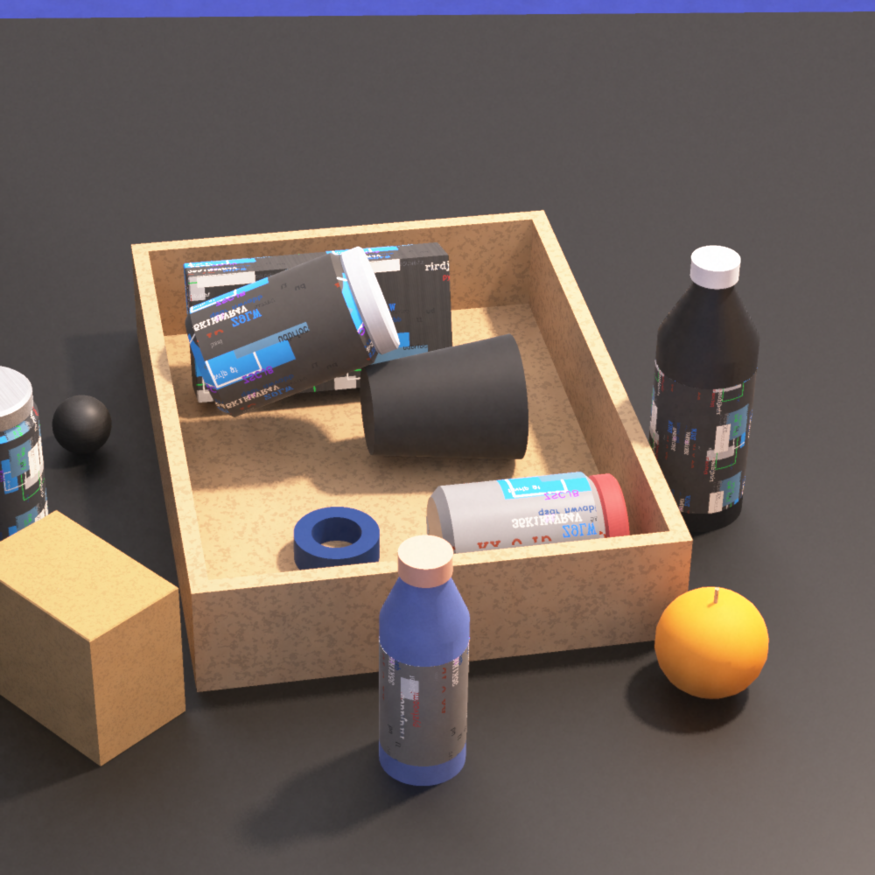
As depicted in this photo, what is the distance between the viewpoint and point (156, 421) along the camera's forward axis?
1.62 metres

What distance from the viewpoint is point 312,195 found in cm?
194.0

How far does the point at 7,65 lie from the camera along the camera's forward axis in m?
2.12

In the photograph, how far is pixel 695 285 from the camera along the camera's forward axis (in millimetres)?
1509

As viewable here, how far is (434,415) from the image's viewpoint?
1.59 meters

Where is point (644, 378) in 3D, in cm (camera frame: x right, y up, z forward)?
(14.7, 4.2, 173.2)

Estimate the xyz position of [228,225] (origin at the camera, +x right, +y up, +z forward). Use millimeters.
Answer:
(-163, 166, 1900)

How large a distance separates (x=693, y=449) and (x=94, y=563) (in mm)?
395

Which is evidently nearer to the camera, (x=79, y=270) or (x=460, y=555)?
(x=460, y=555)

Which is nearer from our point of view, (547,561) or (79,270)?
(547,561)

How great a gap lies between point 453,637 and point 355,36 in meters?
0.97

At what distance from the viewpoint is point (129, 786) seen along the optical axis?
138.3 centimetres

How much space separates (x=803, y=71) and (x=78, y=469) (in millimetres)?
827

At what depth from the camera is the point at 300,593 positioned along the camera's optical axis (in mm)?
1421

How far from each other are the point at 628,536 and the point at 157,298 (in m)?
0.46

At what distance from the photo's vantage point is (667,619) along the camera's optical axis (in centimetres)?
143.4

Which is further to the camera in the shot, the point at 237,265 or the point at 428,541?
the point at 237,265
